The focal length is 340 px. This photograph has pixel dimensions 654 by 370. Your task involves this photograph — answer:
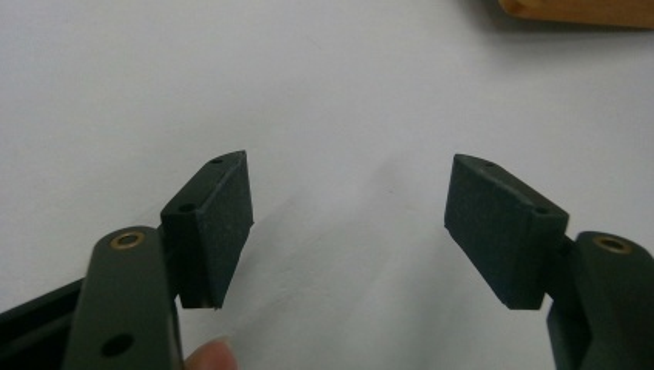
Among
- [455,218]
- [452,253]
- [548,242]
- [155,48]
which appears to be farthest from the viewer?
[155,48]

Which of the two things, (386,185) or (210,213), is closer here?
(210,213)

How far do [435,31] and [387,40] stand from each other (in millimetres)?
30

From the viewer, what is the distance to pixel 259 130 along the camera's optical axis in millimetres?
142

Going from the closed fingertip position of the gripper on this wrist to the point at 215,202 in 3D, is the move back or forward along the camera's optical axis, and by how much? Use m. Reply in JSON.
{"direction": "back", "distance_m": 0.030}

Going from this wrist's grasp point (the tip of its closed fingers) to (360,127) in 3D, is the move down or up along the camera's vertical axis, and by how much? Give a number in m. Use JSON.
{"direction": "up", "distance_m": 0.021}

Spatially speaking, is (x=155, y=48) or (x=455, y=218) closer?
(x=455, y=218)

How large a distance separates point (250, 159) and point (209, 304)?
2.75 inches

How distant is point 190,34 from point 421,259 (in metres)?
0.15

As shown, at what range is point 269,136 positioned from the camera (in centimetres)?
14.1

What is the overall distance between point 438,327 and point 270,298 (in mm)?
56

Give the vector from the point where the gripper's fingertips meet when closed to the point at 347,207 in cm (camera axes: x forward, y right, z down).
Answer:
(2.1, 0.3, 1.3)

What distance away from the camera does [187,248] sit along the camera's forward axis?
72 millimetres

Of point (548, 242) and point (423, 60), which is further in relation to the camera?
point (423, 60)

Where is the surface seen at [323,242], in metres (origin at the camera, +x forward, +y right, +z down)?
(0.121, -0.001, 0.021)

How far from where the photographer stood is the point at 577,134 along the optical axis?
0.16 meters

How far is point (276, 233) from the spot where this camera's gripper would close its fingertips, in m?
0.03

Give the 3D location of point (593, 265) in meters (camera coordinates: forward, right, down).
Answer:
(0.061, 0.049, 0.015)

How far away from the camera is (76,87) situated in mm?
145

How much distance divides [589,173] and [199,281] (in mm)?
163

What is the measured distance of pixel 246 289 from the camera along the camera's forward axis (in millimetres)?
111

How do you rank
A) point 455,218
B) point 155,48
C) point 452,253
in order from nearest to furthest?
point 455,218
point 452,253
point 155,48

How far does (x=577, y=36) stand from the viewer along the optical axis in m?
0.19

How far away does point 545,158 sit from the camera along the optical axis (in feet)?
0.48

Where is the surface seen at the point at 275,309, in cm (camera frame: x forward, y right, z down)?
(10.9, -1.7, 4.0)

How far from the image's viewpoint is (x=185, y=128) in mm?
139

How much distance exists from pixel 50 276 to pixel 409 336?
0.389 ft
